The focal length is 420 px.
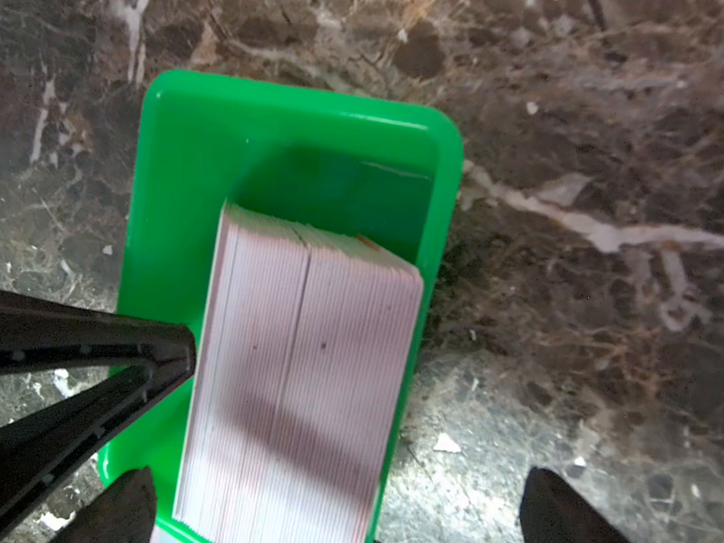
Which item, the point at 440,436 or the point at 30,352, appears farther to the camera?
the point at 440,436

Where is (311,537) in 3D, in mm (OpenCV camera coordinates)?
(-13, 63, 110)

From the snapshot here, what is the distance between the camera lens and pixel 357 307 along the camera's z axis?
0.098m

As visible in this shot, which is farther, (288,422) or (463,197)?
(463,197)

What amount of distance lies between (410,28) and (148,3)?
4.51 inches

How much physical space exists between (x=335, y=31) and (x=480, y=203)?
7.5cm

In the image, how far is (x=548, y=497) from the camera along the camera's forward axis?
89 mm

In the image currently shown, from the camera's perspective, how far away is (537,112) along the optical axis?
12.7cm

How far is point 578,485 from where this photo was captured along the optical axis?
0.134 meters

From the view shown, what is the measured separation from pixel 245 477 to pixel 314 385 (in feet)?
0.112

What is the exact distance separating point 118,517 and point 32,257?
0.588 feet

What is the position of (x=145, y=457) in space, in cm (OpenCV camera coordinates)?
(-7.1, 5.6, 13.4)

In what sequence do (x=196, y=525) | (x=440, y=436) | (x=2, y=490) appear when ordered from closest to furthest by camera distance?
(x=2, y=490)
(x=196, y=525)
(x=440, y=436)

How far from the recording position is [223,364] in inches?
4.34

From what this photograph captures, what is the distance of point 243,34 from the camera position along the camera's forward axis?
0.506 feet

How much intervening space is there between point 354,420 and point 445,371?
5.1 centimetres

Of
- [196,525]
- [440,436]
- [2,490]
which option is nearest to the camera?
[2,490]

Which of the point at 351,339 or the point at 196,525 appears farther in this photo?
the point at 196,525

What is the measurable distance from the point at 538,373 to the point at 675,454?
0.128 feet

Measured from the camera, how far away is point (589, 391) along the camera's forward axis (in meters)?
0.131

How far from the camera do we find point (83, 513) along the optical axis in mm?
75

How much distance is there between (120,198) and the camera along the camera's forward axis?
7.08 inches

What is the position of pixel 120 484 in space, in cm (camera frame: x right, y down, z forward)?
(-4.9, 4.0, 8.4)
